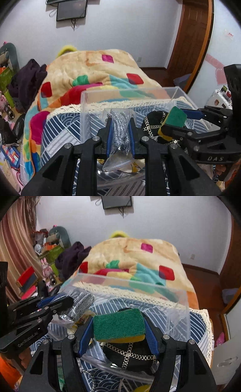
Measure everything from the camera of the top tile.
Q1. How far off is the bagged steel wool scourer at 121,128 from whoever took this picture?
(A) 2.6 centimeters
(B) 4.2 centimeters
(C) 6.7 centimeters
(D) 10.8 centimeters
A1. D

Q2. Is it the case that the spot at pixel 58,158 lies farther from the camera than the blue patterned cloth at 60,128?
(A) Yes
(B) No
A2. B

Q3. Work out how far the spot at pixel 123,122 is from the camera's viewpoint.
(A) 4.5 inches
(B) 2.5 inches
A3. A

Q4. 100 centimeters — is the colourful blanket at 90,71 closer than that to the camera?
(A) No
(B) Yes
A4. B

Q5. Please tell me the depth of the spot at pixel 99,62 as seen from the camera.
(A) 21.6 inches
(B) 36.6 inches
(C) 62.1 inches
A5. A

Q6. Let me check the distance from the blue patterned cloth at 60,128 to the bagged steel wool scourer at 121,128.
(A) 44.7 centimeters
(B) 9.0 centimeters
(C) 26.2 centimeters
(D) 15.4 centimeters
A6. D

